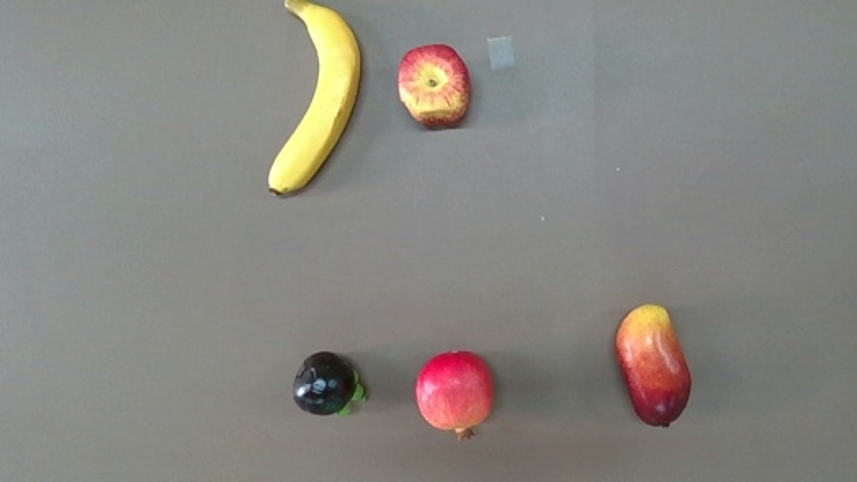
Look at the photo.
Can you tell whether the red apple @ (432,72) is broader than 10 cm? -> Nope
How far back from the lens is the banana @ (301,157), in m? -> 0.611
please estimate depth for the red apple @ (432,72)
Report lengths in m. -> 0.568
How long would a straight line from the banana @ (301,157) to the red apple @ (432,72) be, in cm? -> 15.5
